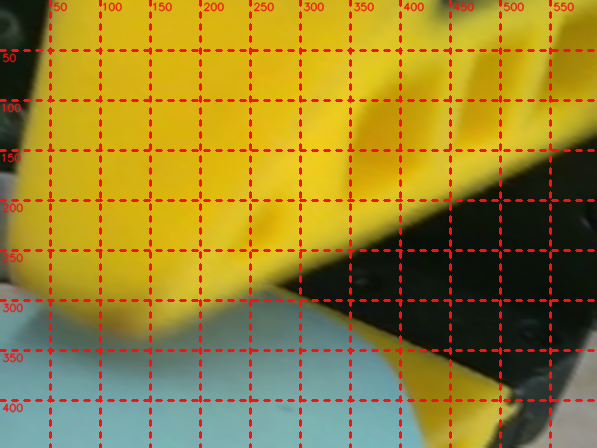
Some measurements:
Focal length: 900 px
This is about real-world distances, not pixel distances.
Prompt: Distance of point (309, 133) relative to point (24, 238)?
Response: Close to 24 millimetres.

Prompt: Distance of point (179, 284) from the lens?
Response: Estimated at 67 millimetres.

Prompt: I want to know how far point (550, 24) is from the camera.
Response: The camera is 80 millimetres from point (550, 24).

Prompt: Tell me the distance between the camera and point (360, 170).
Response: I'd say 77 millimetres.

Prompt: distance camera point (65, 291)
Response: The camera is 70 millimetres from point (65, 291).

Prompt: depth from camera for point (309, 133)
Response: Maybe 67 millimetres.

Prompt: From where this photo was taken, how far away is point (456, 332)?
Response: I'd say 133 millimetres.

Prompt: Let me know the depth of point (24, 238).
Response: 71 millimetres or so.

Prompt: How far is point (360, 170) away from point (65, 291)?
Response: approx 26 millimetres

